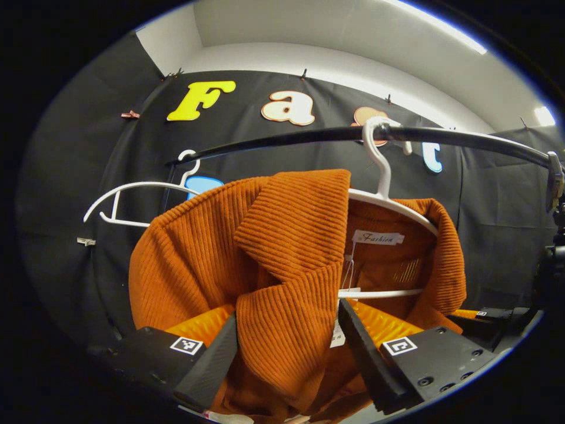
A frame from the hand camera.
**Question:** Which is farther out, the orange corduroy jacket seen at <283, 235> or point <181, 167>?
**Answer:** Point <181, 167>

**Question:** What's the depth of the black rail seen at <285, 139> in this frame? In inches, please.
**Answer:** 8.6 inches

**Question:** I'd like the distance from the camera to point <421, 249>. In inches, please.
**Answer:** 6.3 inches

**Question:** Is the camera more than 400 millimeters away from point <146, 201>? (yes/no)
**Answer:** Yes

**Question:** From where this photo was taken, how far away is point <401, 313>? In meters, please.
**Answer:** 0.155 meters

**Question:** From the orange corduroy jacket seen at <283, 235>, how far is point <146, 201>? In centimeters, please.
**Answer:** 82.1 centimeters

